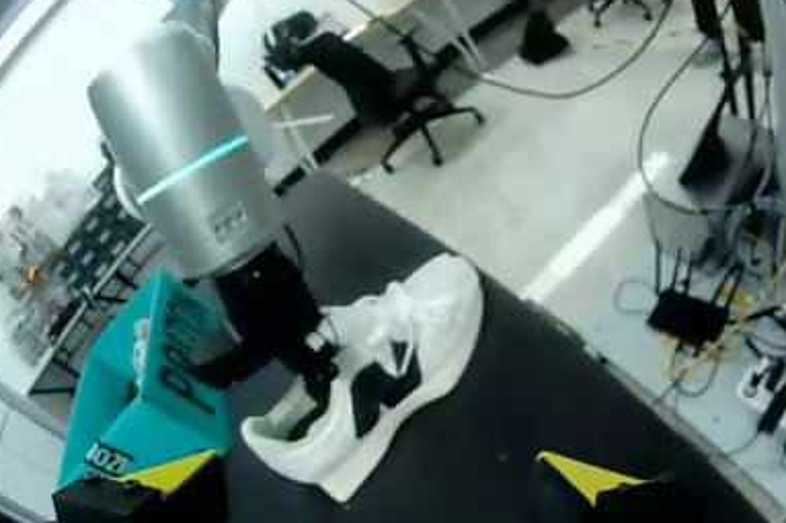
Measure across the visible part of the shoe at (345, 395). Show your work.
Real span ≈ 27.4 cm
Endpoints: (276, 470), (469, 265)
Span in pixels = √((469 − 276)² + (470 − 265)²) = 282 px
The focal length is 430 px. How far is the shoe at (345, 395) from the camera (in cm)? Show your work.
Depth = focal length × real span ÷ span in pixels = 430 × 27.4 ÷ 282 = 41.8 cm
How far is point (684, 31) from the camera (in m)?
1.748
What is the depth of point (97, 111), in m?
0.242
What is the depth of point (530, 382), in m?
0.373
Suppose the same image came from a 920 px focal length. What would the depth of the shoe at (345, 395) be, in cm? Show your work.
Depth = focal length × real span ÷ span in pixels = 920 × 27.4 ÷ 282 = 89.4 cm
